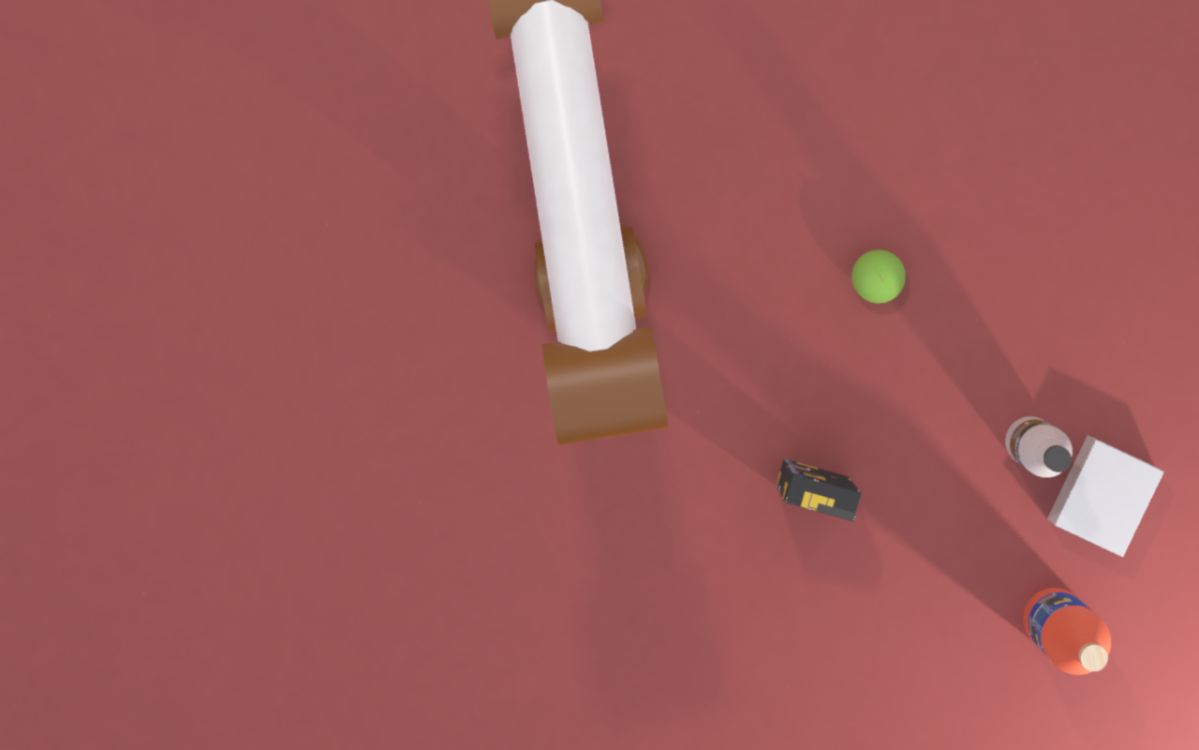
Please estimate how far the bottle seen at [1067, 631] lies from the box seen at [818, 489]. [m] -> 0.33 m
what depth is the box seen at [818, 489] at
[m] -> 3.56 m
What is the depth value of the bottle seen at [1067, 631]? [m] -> 3.54 m
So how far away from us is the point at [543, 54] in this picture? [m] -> 3.16 m
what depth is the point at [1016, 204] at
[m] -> 3.72 m
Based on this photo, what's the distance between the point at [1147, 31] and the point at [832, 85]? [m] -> 0.38 m
